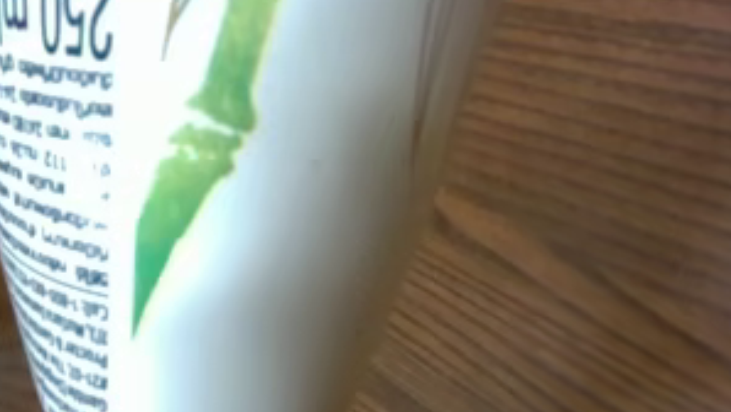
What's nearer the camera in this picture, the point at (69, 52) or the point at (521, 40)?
The point at (69, 52)
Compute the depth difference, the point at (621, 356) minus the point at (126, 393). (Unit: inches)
About 8.5 inches
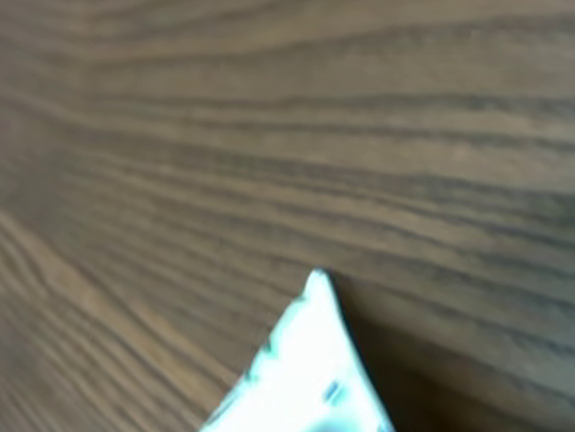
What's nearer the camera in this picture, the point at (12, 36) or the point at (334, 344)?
The point at (334, 344)
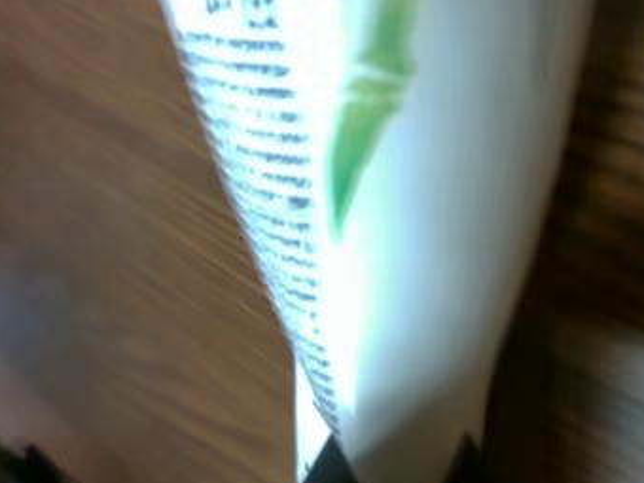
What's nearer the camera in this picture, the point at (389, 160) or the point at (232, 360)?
The point at (389, 160)
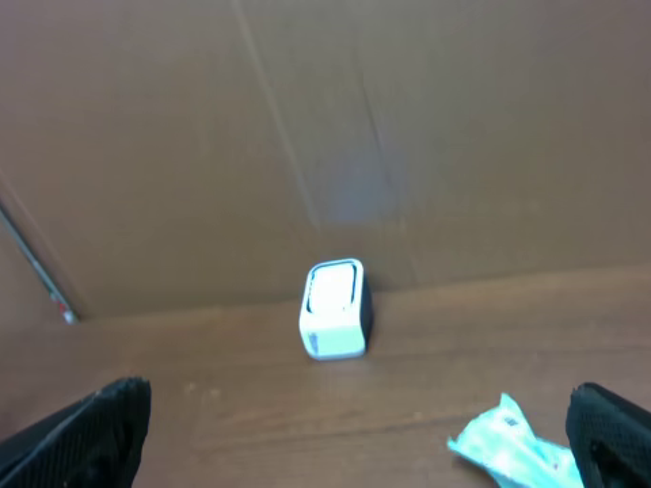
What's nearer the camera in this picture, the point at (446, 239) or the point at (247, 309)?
The point at (446, 239)
